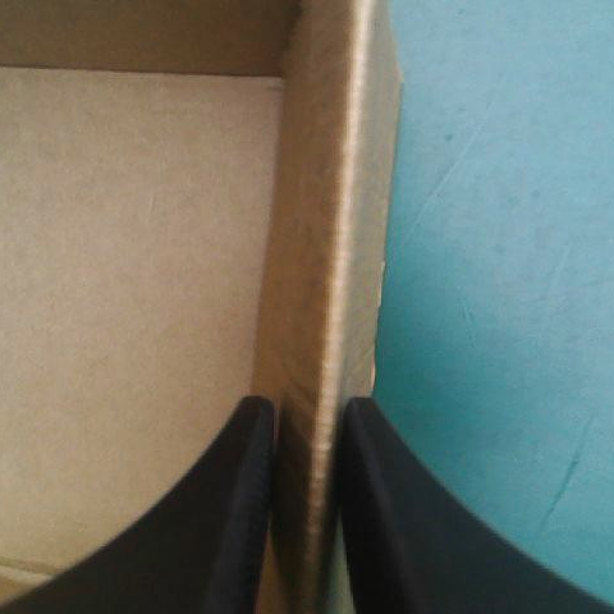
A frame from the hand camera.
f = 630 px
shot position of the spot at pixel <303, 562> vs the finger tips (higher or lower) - lower
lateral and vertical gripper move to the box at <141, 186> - 5.0 cm to the left, 3.1 cm up
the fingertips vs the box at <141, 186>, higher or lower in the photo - lower
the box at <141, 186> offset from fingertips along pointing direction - 8.7 cm
